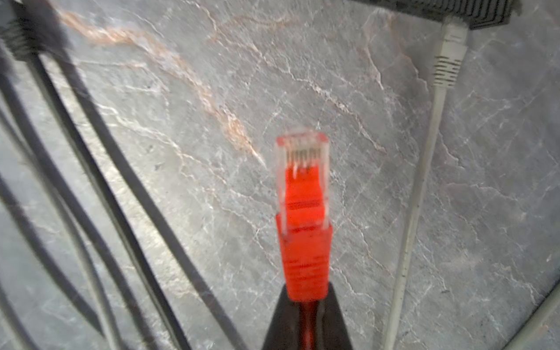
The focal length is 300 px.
Question: Camera distance of the red plug located at (x=303, y=205) in cm? Round it.
Answer: Around 7 centimetres.

Question: Camera distance of the point at (x=168, y=312) in cm? Round it.
Answer: Around 17 centimetres.

Question: Let me know whether the point at (x=514, y=249) is farther from the camera than 10 centimetres. Answer yes or no.
Answer: Yes.

